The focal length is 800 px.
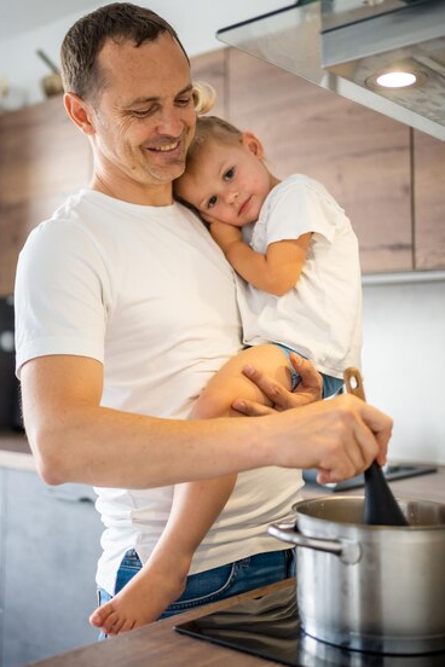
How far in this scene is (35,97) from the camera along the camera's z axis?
3.74 m

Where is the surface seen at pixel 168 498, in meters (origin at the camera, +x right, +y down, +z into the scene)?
(-0.08, 0.25, 1.20)

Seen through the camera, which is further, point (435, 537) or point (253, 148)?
point (253, 148)

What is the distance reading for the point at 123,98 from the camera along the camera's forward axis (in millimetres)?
1186

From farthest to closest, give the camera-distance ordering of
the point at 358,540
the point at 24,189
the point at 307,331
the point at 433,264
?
the point at 24,189 > the point at 433,264 > the point at 307,331 > the point at 358,540

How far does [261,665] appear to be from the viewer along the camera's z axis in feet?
2.55

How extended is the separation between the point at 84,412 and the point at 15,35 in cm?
334

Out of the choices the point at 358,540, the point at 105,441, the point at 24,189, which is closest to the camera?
the point at 358,540

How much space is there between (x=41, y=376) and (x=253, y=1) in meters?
2.37

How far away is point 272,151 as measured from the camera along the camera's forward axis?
8.05 ft

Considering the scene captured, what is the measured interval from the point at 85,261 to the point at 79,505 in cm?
156

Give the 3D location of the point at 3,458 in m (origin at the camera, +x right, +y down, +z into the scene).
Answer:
(-0.75, 0.43, 2.74)

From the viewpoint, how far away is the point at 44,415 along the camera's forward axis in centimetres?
97

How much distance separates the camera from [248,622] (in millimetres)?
891

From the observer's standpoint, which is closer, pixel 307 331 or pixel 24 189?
pixel 307 331

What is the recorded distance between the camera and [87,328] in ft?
3.42

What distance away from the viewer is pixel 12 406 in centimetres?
353

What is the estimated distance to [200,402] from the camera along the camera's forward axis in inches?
46.3

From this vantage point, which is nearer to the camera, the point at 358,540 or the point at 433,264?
the point at 358,540

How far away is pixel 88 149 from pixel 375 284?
1.18 m

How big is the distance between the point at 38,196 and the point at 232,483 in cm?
231

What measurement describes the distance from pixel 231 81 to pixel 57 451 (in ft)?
6.21

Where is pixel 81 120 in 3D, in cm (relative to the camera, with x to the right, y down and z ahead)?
(-22, -34, 126)
